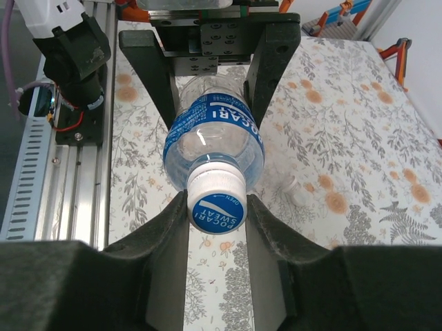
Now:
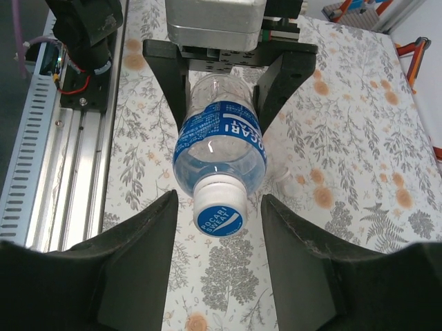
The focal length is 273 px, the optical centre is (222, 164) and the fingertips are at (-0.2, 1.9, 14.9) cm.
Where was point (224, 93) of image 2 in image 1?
[211, 88]
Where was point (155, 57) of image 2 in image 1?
[132, 48]
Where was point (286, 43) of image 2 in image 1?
[266, 15]
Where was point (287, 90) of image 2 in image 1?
[276, 70]
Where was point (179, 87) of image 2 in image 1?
[164, 85]
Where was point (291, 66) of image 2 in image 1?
[275, 37]
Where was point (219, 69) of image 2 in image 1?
[205, 70]
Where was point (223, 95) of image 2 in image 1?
[210, 89]
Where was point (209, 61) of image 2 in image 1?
[192, 57]
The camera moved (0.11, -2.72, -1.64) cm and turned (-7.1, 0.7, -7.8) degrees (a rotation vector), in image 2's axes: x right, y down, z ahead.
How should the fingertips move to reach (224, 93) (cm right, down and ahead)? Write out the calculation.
Same point in image 1: (211, 88)
Lens distortion: small
Corrected for the turn = (211, 88) rotated by (7.1, -0.7, 7.8) degrees = (220, 49)
Shift in y = 49 − 93 = -44 px
Pixels from centre = 49 − 164 = -115 px
Depth = (focal length × move down − pixels from centre × move ahead) ÷ shift = (273 × (-2.72) − (-115) × (-1.64)) ÷ (-44) = (-742.56 − 188.6) ÷ (-44) = -931.16 ÷ (-44) = 21.2 cm
Right of the camera = (x − centre x) × depth ÷ focal length = (224 − 222) × 21.2 ÷ 273 = 0.2 cm
Down from the camera = (y − centre y) × depth ÷ focal length = (93 − 164) × 21.2 ÷ 273 = -5.5 cm
Offset = (right, down, depth) − fingertips = (0.2, -5.5, 21.2) − (-0.2, 1.9, 14.9) = (0.4, -7.4, 6.3) cm
Between the fingers? no
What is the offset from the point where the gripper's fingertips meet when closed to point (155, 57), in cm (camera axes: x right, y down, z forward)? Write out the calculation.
Same point in image 1: (132, 48)
Lens distortion: small
Corrected for the turn = (132, 48) rotated by (7.1, -0.7, 7.8) degrees = (142, -7)
Shift in y = -7 − 57 = -64 px
Pixels from centre = -7 − 164 = -171 px
Depth = (focal length × move down − pixels from centre × move ahead) ÷ shift = (273 × (-2.72) − (-171) × (-1.64)) ÷ (-64) = (-742.56 − 280.44) ÷ (-64) = -1023 ÷ (-64) = 16.0 cm
Right of the camera = (x − centre x) × depth ÷ focal length = (155 − 222) × 16.0 ÷ 273 = -3.9 cm
Down from the camera = (y − centre y) × depth ÷ focal length = (57 − 164) × 16.0 ÷ 273 = -6.3 cm
Offset = (right, down, depth) − fingertips = (-3.9, -6.3, 16.0) − (-0.2, 1.9, 14.9) = (-3.7, -8.2, 1.1) cm
Between the fingers? no
